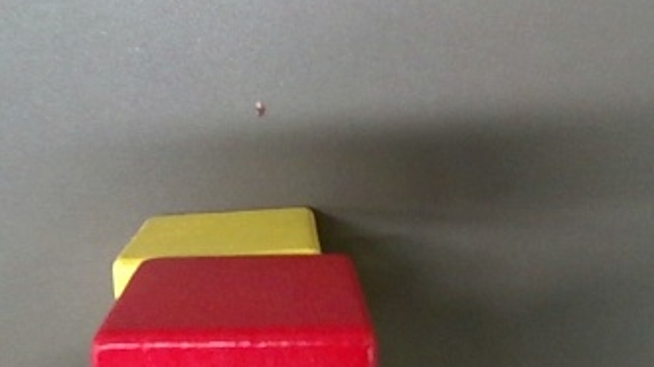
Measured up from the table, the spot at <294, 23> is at 0.0 centimetres.
